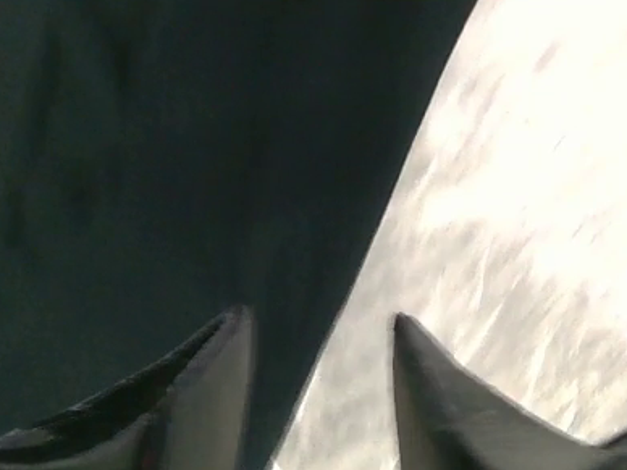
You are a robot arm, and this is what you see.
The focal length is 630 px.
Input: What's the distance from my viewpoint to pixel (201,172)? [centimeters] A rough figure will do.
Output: 21 centimeters.
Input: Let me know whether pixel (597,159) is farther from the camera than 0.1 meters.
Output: Yes.
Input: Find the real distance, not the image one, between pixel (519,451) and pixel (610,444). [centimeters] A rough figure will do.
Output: 33 centimeters.
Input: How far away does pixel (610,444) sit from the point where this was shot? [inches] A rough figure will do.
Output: 14 inches.
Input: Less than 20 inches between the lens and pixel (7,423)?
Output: Yes.
